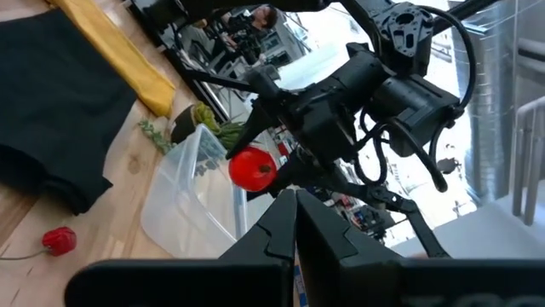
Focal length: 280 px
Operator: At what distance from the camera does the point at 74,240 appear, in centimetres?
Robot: 21.7 centimetres.
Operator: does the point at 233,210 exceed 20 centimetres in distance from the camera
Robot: Yes.
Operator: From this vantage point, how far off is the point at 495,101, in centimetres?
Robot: 251.9 centimetres.
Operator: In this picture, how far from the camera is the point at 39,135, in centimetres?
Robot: 23.0 centimetres.
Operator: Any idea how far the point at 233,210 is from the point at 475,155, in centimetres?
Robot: 343.9 centimetres.
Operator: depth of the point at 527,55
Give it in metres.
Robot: 2.229 metres.
